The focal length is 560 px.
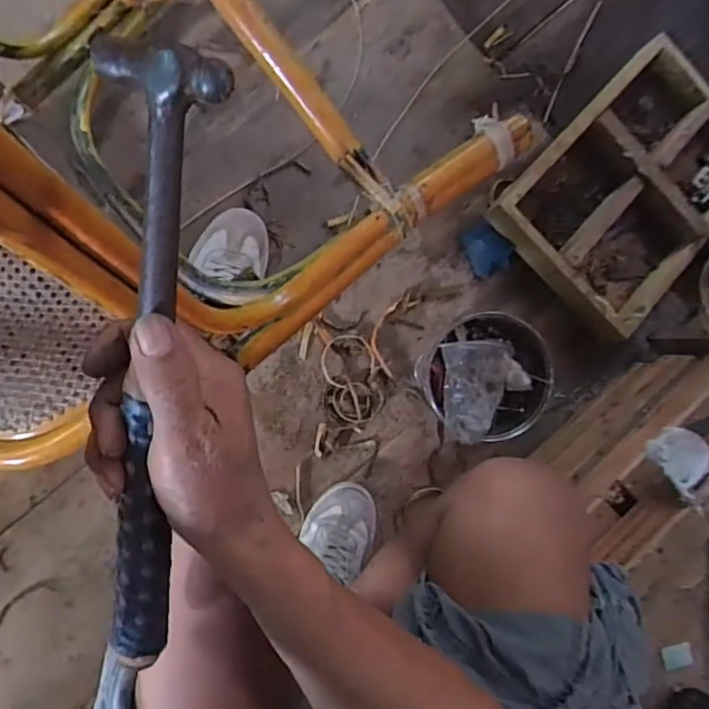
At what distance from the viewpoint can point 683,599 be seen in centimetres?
54.4

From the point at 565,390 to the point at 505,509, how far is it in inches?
15.77

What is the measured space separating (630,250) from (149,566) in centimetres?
76.6

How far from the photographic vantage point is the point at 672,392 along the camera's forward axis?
0.666 m

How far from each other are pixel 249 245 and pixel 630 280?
538mm

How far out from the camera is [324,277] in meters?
0.511

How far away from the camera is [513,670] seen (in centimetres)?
40.6

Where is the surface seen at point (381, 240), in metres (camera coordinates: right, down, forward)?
(0.025, -0.107, 0.526)

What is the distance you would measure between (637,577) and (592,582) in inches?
4.10

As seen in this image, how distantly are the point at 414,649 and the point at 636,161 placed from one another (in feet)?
2.360

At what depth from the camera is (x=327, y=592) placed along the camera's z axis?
0.275 m

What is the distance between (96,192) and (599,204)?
2.150ft

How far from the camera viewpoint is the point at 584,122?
76.6 centimetres

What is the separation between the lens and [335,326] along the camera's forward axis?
792mm

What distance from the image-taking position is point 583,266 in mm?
787

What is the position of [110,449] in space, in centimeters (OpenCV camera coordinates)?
(-11.0, 4.3, 25.1)

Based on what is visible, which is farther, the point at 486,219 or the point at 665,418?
the point at 486,219

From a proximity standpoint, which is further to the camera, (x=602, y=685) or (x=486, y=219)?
(x=486, y=219)

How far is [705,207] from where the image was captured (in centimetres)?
80.8

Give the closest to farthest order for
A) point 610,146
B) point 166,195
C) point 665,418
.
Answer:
point 166,195 → point 665,418 → point 610,146

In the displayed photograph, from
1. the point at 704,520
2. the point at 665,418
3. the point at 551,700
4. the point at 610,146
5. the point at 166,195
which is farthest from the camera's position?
the point at 610,146

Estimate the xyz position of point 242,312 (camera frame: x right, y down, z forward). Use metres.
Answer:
(-0.094, -0.035, 0.468)
